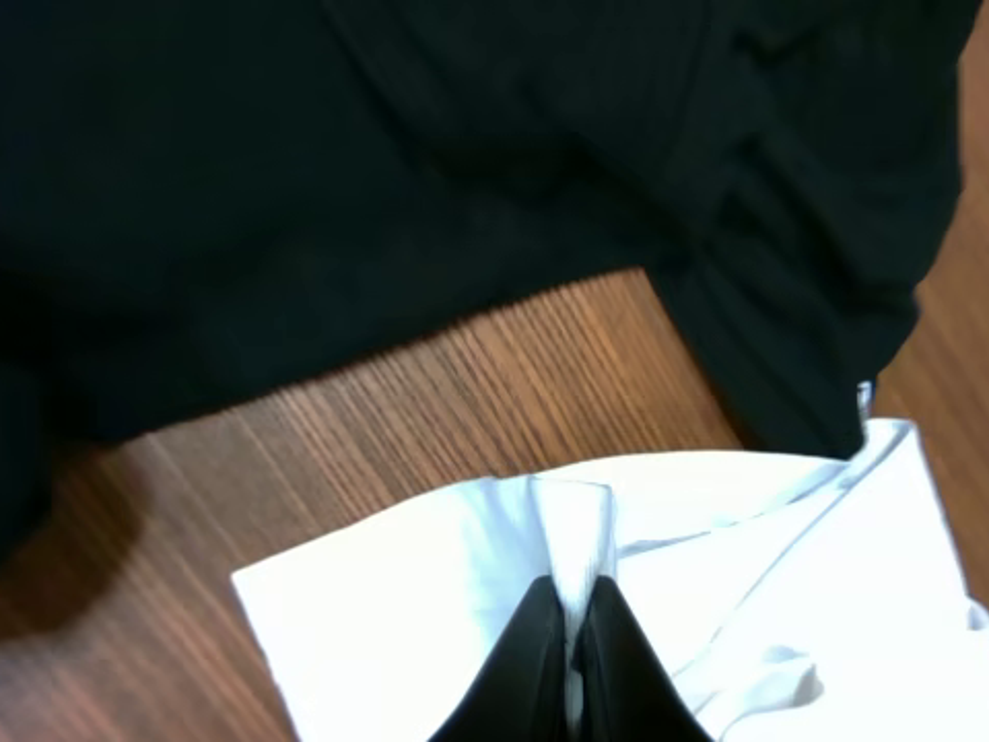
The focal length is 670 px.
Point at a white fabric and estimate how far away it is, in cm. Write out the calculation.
Position in the image: (777, 557)
Endpoints: (235, 581), (963, 581)
Span in pixels = 963 - 235 = 728 px
True span ~ 18.6 cm
Depth = focal length * true span / span in pixels = 670 * 18.6 / 728 = 17.1 cm
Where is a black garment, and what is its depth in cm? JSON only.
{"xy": [242, 184], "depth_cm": 14.7}
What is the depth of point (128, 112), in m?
0.14
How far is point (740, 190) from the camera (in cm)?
18.1
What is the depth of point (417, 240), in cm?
16.0
